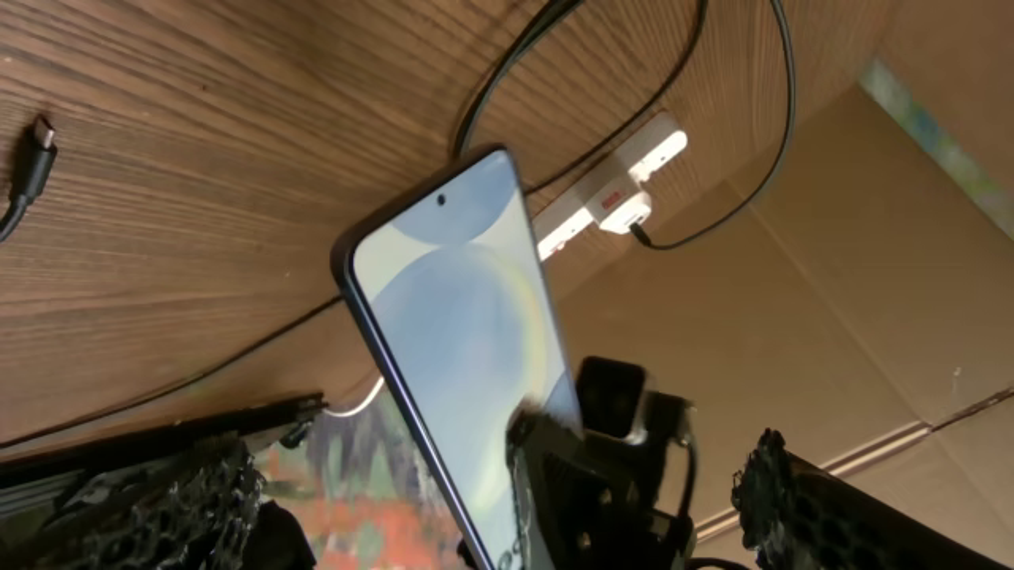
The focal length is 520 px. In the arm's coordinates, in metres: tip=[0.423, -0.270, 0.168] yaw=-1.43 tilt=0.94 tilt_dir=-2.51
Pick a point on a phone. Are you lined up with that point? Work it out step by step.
Phone: at (434, 263)
Spot straight below the gripper: above the image
Gap right in the image ≈ 0.012 m
Gap up in the image ≈ -0.043 m
Image right, in the arm's axes = (cos(yaw), sin(yaw)) = (cos(-1.43), sin(-1.43)) = (0.140, -0.990)
Image up, in the arm's axes = (-sin(yaw), cos(yaw)) = (0.990, 0.140)
Move = gap right × image right + gap up × image up = 0.012 × (0.140, -0.990) + (-0.043) × (0.990, 0.140) = (-0.041, -0.018) m
Goal = tip + move = (0.423, -0.270) + (-0.041, -0.018) = (0.382, -0.288) m
Distance to move = √((-0.041)² + (-0.018)²) = 0.045 m
Lined up (within 0.02 m)? 0.045 ≥ 0.02, so no
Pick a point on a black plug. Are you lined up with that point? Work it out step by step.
Black plug: at (37, 149)
Spot straight below the gripper: above the image
Gap right in the image ≈ -0.082 m
Gap up in the image ≈ -0.051 m
Image right, in the arm's axes = (cos(yaw), sin(yaw)) = (cos(-1.43), sin(-1.43)) = (0.140, -0.990)
Image up, in the arm's axes = (-sin(yaw), cos(yaw)) = (0.990, 0.140)
Move = gap right × image right + gap up × image up = -0.082 × (0.140, -0.990) + (-0.051) × (0.990, 0.140) = (-0.062, 0.074) m
Goal = tip + move = (0.423, -0.270) + (-0.062, 0.074) = (0.361, -0.196) m
Distance to move = √((-0.062)² + 0.074²) = 0.097 m
Lined up (within 0.02 m)? 0.097 ≥ 0.02, so no
